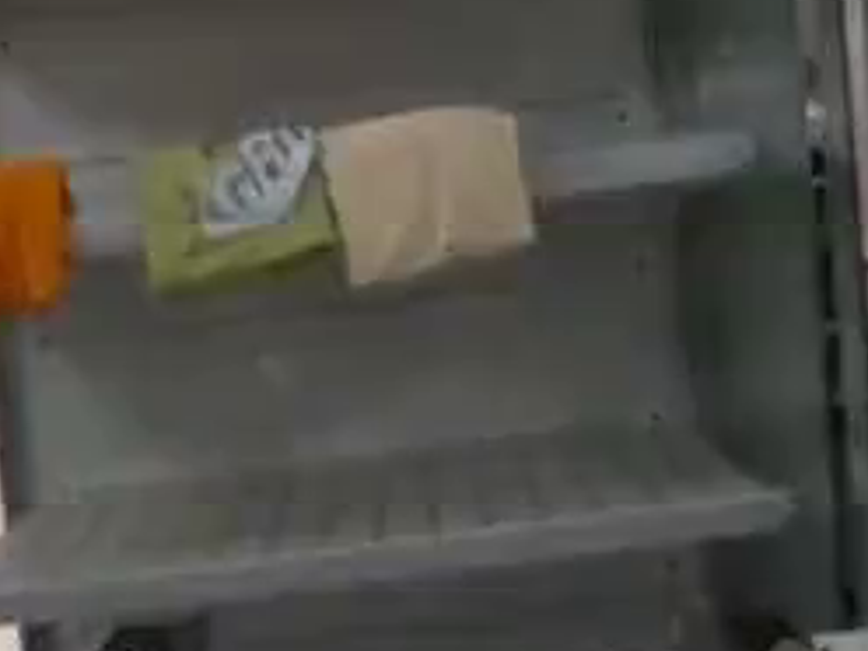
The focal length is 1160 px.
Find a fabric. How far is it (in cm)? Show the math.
Pixel: (425, 169)
Edge pixels: (336, 210), (518, 174)
Apparent span = √((518 − 336)² + (210 − 174)²) = 186 px
Real span ≈ 18.2 cm
Distance from the camera = focal length × real span / apparent span = 1160 × 18.2 / 186 = 113.5 cm
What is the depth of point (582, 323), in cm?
153.6
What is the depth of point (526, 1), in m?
1.51
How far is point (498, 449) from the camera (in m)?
1.50
